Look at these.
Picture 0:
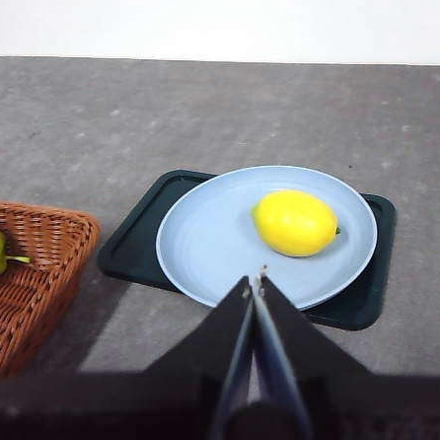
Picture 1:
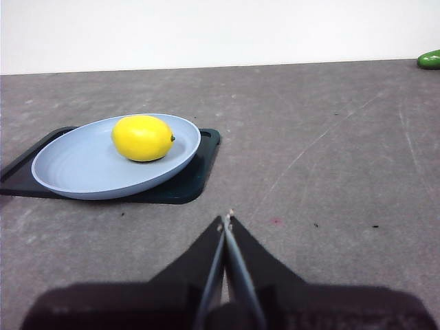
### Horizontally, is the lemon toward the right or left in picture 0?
Right

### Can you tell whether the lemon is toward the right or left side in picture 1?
Left

